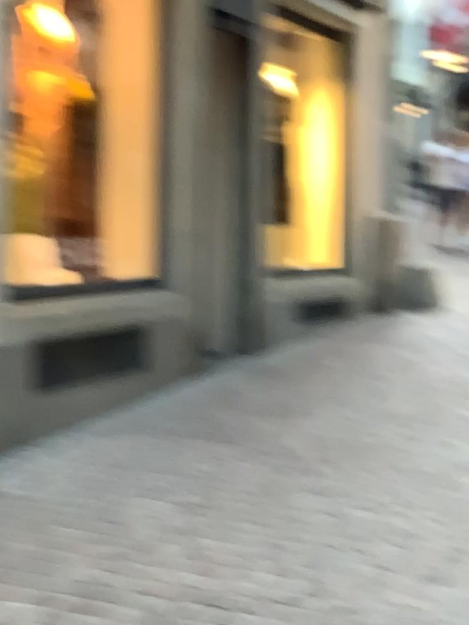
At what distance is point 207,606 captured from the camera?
11.0ft

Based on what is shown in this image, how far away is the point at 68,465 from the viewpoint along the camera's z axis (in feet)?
15.9

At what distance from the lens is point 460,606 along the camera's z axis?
10.8ft

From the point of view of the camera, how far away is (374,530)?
3.96 metres

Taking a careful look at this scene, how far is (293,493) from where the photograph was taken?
4.40 m
